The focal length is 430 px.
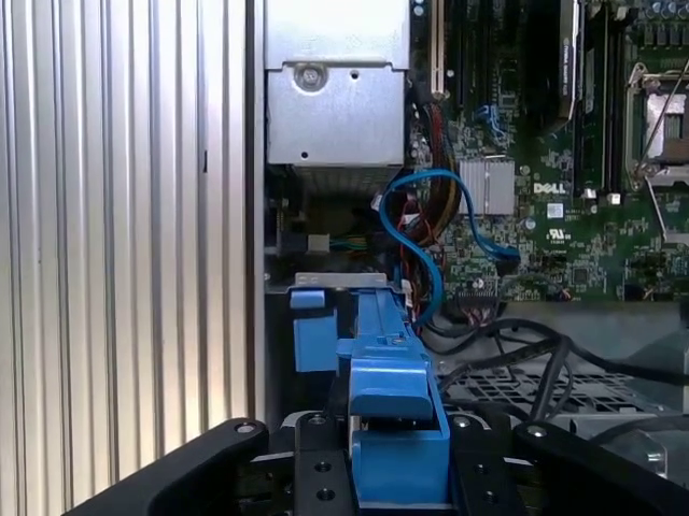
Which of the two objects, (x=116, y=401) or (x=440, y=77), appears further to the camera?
(x=116, y=401)

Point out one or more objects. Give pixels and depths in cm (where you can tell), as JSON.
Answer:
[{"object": "motherboard", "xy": [537, 161], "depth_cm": 34.2}, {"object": "blue cable", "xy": [435, 281]}]

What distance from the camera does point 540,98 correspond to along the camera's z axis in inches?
11.67

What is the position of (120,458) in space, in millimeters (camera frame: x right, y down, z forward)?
(-190, 166, 359)

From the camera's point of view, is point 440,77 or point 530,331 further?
point 530,331

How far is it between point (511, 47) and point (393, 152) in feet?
0.711

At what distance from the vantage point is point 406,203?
0.306 metres

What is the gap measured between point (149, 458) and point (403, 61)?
36.3 cm

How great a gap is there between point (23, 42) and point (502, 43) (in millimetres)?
389

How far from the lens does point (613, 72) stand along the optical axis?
1.080 feet

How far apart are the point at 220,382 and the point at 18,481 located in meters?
0.191

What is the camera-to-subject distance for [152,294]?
0.356m

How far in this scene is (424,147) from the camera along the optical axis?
32.3cm

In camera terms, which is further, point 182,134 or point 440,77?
point 182,134

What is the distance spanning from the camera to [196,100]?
1.160 feet

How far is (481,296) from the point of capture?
344 millimetres

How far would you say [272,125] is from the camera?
19.3 centimetres

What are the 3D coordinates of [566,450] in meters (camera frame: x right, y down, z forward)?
(0.054, 0.045, 0.102)
